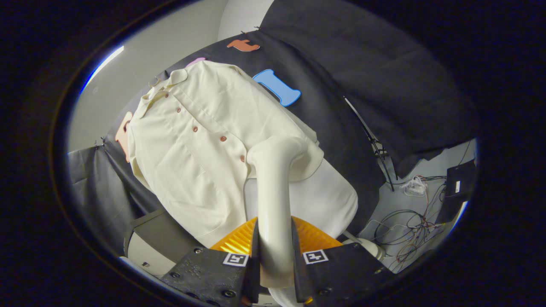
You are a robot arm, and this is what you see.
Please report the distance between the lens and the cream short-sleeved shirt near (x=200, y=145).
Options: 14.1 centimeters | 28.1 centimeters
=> 28.1 centimeters
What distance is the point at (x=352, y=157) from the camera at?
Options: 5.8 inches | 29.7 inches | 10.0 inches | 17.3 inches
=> 29.7 inches
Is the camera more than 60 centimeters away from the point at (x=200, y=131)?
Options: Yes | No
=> No
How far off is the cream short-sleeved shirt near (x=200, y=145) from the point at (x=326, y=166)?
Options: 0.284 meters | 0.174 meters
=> 0.284 meters
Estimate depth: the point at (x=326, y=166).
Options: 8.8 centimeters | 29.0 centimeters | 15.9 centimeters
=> 29.0 centimeters
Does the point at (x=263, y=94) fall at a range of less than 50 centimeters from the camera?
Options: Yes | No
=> Yes
